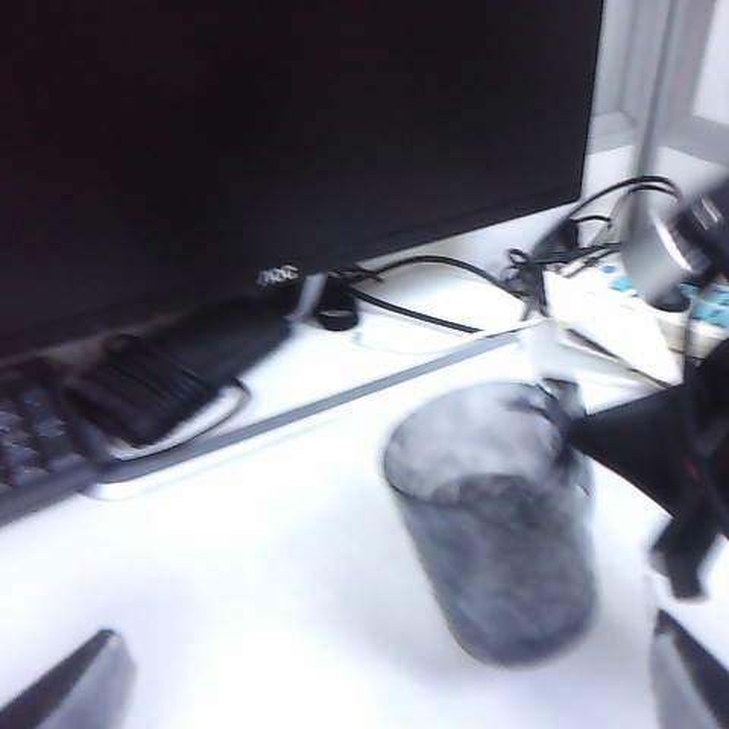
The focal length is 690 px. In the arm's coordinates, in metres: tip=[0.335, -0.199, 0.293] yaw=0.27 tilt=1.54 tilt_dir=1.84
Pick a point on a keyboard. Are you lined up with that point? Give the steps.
Keyboard: pixel (12, 447)
Where the gripper would land, going straight down: below the image
Gap right in the image ≈ -0.245 m
Gap up in the image ≈ 0.255 m
Image right, in the arm's axes = (cos(yaw), sin(yaw)) = (cos(0.27), sin(0.27)) = (0.964, 0.267)
Image up, in the arm's axes = (-sin(yaw), cos(yaw)) = (-0.267, 0.964)
Move = gap right × image right + gap up × image up = -0.245 × (0.964, 0.267) + 0.255 × (-0.267, 0.964) = (-0.304, 0.180) m
New position = tip + move = (0.335, -0.199) + (-0.304, 0.180) = (0.031, -0.019) m
Distance to move = √((-0.304)² + 0.180²) = 0.353 m
Lined up (within 0.02 m)? 0.353 ≥ 0.02, so no
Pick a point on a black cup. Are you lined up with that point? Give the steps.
Black cup: pixel (491, 523)
Where the gripper would land, going straight down: below the image
Gap right in the image ≈ 0.023 m
Gap up in the image ≈ 0.125 m
Image right, in the arm's axes = (cos(yaw), sin(yaw)) = (cos(0.27), sin(0.27)) = (0.964, 0.267)
Image up, in the arm's axes = (-sin(yaw), cos(yaw)) = (-0.267, 0.964)
Move = gap right × image right + gap up × image up = 0.023 × (0.964, 0.267) + 0.125 × (-0.267, 0.964) = (-0.011, 0.127) m
New position = tip + move = (0.335, -0.199) + (-0.011, 0.127) = (0.324, -0.072) m
Distance to move = √((-0.011)² + 0.127²) = 0.127 m
Lined up (within 0.02 m)? 0.127 ≥ 0.02, so no
